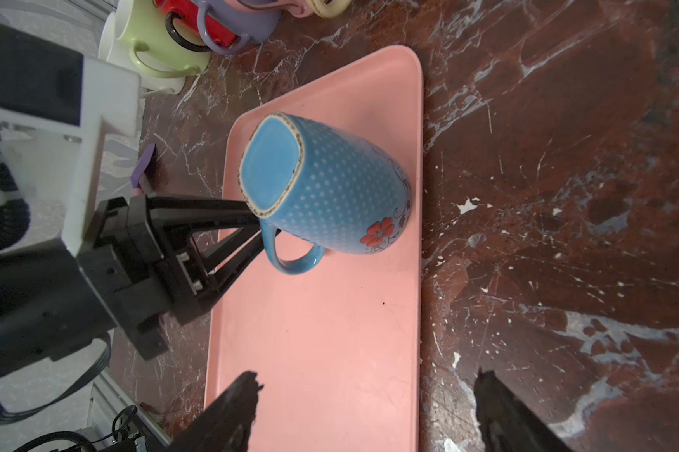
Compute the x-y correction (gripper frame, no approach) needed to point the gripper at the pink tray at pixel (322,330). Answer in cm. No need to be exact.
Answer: left by 3 cm; down by 10 cm
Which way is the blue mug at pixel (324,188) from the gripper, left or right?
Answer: left
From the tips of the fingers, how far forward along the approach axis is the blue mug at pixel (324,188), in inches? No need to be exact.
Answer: 3 in
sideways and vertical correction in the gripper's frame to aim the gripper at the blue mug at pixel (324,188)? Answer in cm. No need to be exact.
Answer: left by 2 cm; up by 4 cm
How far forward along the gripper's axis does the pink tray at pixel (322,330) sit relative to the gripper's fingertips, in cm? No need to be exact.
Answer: 12 cm
